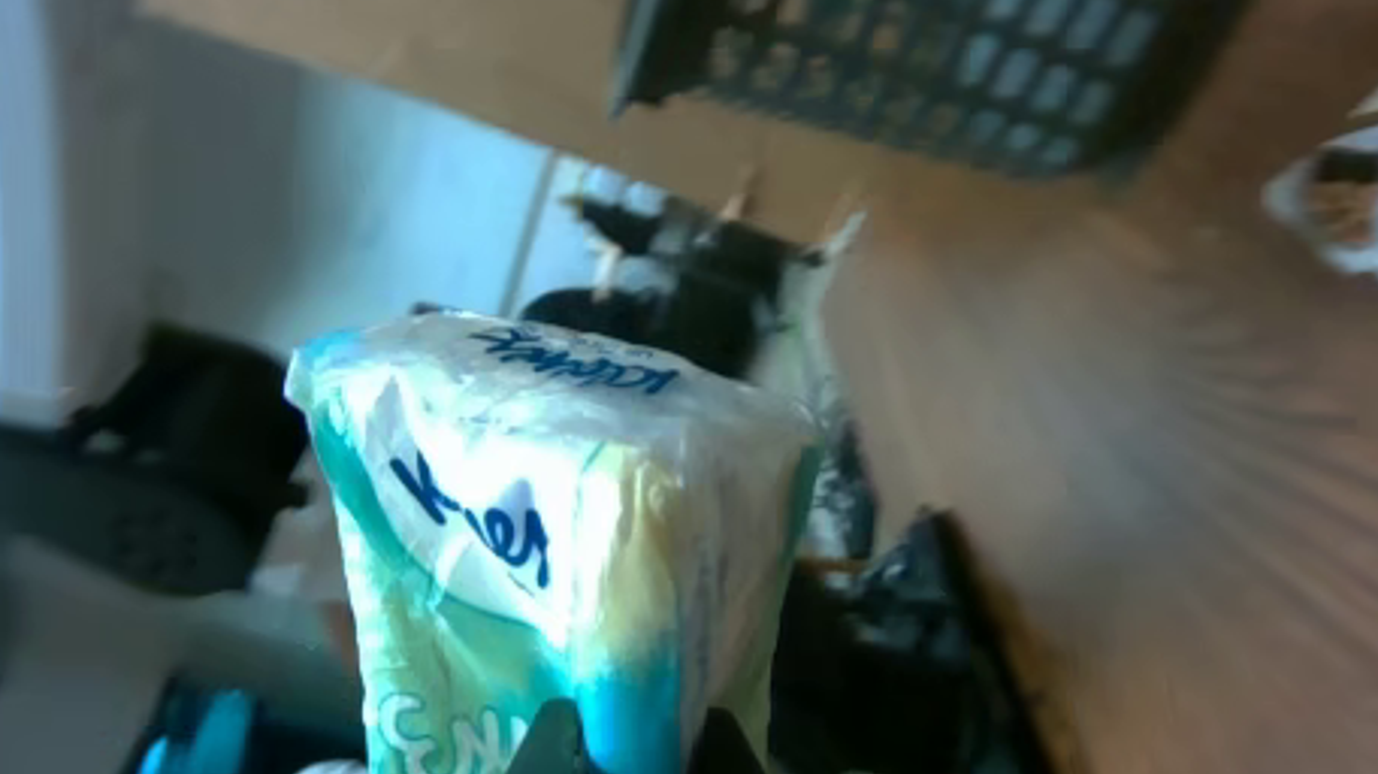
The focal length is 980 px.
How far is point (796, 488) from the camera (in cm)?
9.4
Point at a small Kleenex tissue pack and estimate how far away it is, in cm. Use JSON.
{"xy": [569, 479], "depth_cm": 8.2}
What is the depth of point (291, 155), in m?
4.420
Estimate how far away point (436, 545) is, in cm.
9.7
